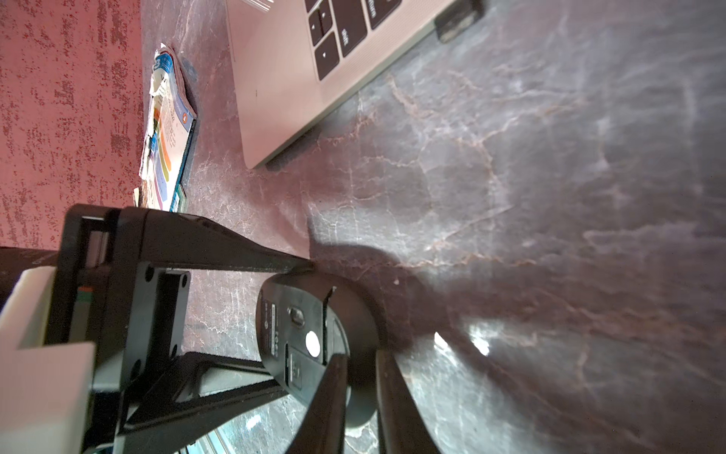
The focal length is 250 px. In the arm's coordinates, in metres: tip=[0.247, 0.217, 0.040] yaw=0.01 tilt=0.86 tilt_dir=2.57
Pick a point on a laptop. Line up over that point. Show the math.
Laptop: pixel (308, 49)
Going straight down, the gripper lands at: (368, 362)
Offset right in the image ≈ -0.056 m
Offset up in the image ≈ 0.139 m
Image right, in the arm's axes = (cos(yaw), sin(yaw)) = (cos(0.01), sin(0.01)) = (1.000, 0.010)
Image up, in the arm's axes = (-sin(yaw), cos(yaw)) = (-0.010, 1.000)
Move = offset right * image right + offset up * image up = -0.056 * (1.000, 0.010) + 0.139 * (-0.010, 1.000) = (-0.057, 0.138) m
New position = tip + move = (0.247, 0.217) + (-0.057, 0.138) = (0.190, 0.355) m
Length of the move = sqrt((-0.057)^2 + 0.138^2) = 0.149 m
Lined up already (within 0.02 m)? 0.149 >= 0.02, so no
